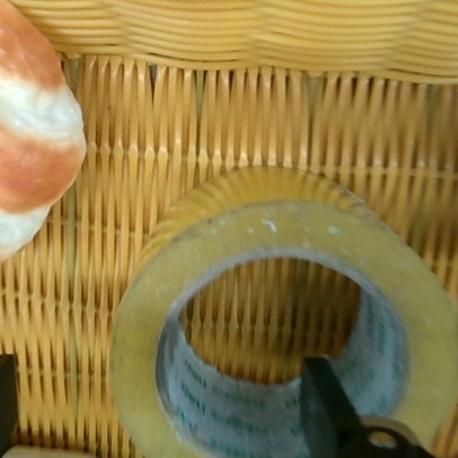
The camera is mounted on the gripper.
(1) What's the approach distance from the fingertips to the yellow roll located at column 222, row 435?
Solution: about 1.9 centimetres
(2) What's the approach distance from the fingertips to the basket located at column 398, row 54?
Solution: about 0.8 centimetres
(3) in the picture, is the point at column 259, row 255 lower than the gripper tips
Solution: no
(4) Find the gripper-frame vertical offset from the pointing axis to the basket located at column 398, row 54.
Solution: up by 10.8 centimetres
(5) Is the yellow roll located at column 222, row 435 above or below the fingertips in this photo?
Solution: below
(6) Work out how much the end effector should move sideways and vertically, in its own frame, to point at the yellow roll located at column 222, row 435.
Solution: right by 2.2 centimetres; down by 2.6 centimetres
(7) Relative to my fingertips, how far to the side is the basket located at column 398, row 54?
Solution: right by 7.7 centimetres
